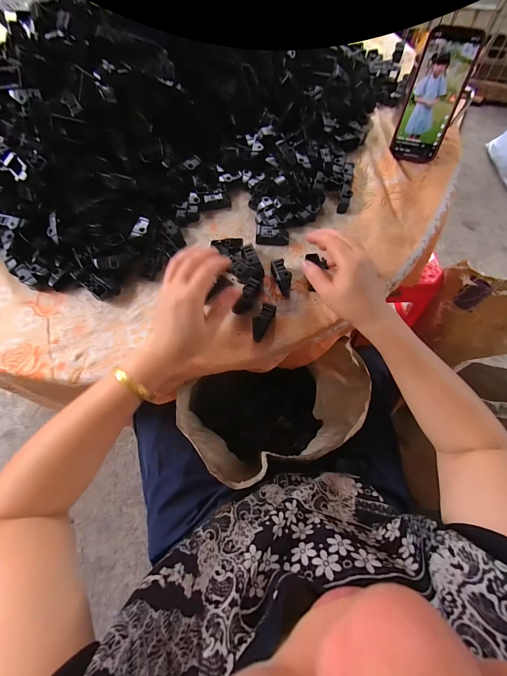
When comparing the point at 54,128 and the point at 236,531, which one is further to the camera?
the point at 54,128

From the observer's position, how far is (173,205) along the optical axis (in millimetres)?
419

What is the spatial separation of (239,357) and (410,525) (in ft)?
0.828

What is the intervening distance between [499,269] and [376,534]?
126.8 cm

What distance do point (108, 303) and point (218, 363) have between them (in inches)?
6.87

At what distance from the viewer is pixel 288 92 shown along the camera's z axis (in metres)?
0.468

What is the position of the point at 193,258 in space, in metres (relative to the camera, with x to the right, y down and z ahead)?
(-0.065, -0.085, 0.304)

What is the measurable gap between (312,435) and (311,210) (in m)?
0.413

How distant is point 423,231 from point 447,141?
0.211 m

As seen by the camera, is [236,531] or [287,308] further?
[287,308]

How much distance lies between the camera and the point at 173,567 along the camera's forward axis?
0.246 m

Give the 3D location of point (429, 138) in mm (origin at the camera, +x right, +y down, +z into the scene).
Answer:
(276, -313, 445)

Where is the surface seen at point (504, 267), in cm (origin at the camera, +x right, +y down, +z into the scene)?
(99.5, -27.8, 112.5)

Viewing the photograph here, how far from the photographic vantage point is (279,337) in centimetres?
36.5

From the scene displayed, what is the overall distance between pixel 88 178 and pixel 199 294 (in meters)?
0.251

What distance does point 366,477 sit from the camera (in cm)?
48.0

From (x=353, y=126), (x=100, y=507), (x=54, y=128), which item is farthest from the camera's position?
(x=100, y=507)

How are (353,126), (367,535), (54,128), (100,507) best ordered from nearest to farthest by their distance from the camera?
(367,535) → (54,128) → (353,126) → (100,507)

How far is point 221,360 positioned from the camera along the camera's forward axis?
0.352m

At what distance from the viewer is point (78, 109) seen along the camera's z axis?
36.8cm

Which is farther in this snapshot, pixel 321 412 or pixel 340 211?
pixel 321 412

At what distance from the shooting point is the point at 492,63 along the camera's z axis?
50.37 inches

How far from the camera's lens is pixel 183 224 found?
0.430 m
